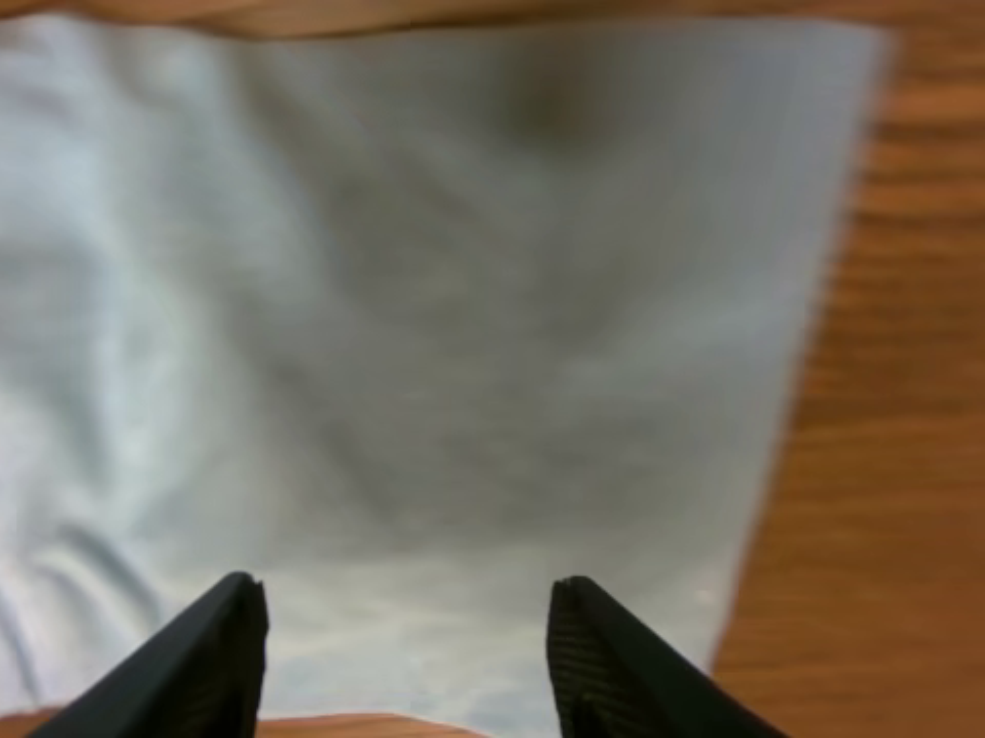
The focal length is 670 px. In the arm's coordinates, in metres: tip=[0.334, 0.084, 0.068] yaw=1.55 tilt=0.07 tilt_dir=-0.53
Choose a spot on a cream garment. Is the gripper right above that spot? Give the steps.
Cream garment: at (321, 314)
Going straight down, the gripper lands at: (416, 365)
Gap right in the image ≈ -0.022 m
Gap up in the image ≈ 0.013 m
Image right, in the arm's axes = (cos(yaw), sin(yaw)) = (cos(1.55), sin(1.55)) = (0.021, 1.000)
Image up, in the arm's axes = (-sin(yaw), cos(yaw)) = (-1.000, 0.021)
Move = gap right × image right + gap up × image up = -0.022 × (0.021, 1.000) + 0.013 × (-1.000, 0.021) = (-0.013, -0.022) m
Target = tip + move = (0.334, 0.084) + (-0.013, -0.022) = (0.321, 0.062) m
Distance to move = √((-0.013)² + (-0.022)²) = 0.026 m
Lined up (within 0.02 m)? 0.026 ≥ 0.02, so no
